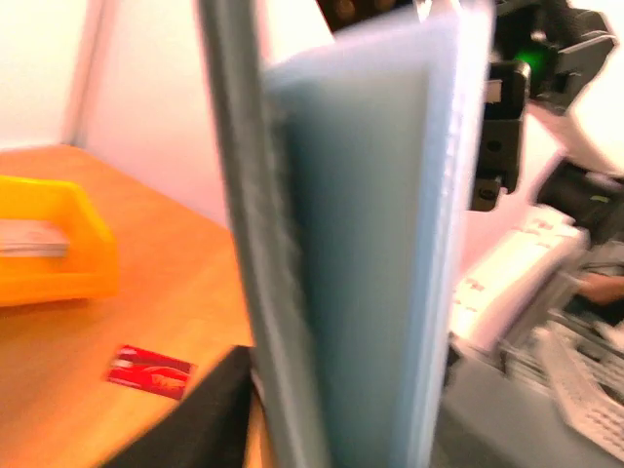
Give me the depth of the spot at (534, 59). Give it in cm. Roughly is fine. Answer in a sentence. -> From the lens, the spot at (534, 59) is about 24 centimeters away.
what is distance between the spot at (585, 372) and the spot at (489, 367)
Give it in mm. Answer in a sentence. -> Taking depth into account, the spot at (585, 372) and the spot at (489, 367) are 159 millimeters apart.
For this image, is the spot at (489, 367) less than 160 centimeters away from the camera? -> yep
